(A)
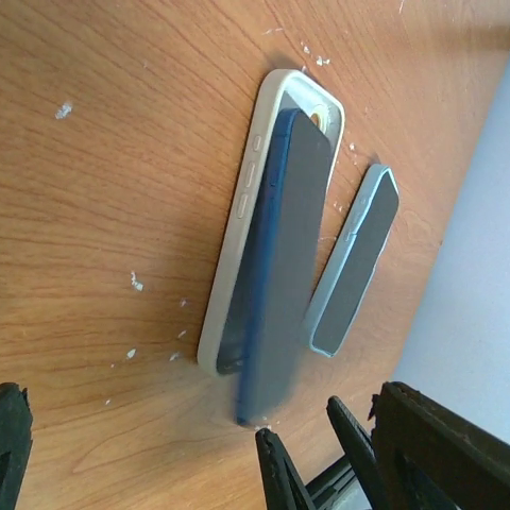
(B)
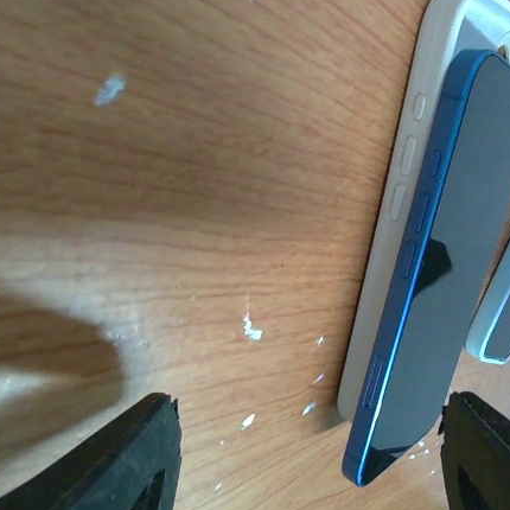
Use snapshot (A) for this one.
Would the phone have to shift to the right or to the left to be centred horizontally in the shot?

left

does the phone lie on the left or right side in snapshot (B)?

right

